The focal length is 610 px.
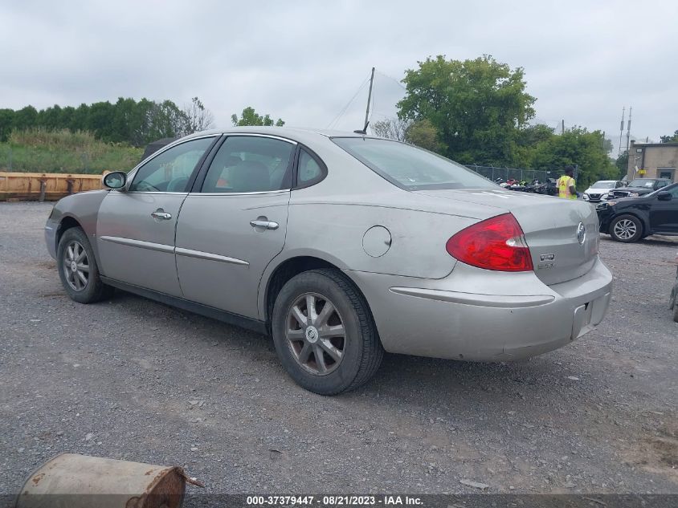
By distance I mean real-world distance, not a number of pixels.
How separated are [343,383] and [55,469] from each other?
159cm

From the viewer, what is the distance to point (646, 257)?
10.7m

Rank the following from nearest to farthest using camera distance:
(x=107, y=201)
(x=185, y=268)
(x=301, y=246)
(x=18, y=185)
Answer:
(x=301, y=246) → (x=185, y=268) → (x=107, y=201) → (x=18, y=185)

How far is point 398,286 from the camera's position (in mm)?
3129

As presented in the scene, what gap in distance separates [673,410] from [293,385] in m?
2.25

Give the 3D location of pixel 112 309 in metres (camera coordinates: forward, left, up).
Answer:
(5.24, 1.95, -0.48)

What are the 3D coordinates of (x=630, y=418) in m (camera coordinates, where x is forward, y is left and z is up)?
(3.46, -1.66, -0.94)

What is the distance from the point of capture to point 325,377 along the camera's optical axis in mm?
3486

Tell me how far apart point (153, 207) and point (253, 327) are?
50.9 inches

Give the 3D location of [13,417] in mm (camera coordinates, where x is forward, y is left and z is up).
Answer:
(3114, 1671, -841)

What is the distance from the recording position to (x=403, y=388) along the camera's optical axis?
147 inches

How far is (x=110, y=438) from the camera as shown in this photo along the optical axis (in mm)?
2929

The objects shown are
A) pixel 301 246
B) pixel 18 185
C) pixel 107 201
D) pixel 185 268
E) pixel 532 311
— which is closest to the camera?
pixel 532 311

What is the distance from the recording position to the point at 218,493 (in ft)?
8.28

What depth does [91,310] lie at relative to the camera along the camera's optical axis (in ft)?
17.0

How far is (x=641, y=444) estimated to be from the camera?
10.3ft

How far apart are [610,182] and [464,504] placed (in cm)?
3692

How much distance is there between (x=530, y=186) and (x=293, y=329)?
2274 cm

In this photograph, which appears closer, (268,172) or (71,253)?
(268,172)

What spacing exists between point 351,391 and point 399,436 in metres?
0.49

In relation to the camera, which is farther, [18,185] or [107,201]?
[18,185]

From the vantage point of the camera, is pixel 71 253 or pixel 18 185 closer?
pixel 71 253

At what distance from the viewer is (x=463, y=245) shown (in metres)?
3.01
